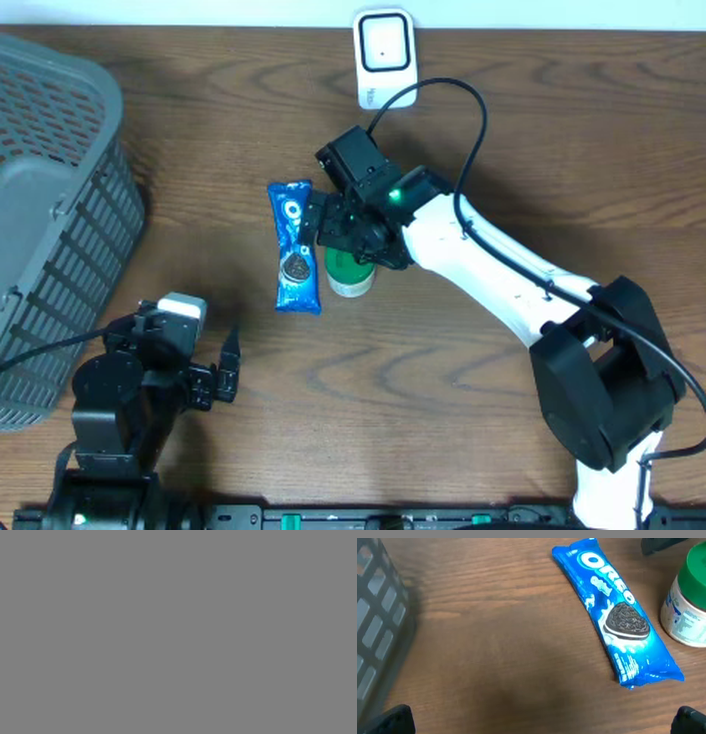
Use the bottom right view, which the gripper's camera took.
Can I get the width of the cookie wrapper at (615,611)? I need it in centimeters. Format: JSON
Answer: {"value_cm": 4.8}
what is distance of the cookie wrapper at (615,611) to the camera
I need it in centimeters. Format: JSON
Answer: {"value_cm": 26.9}
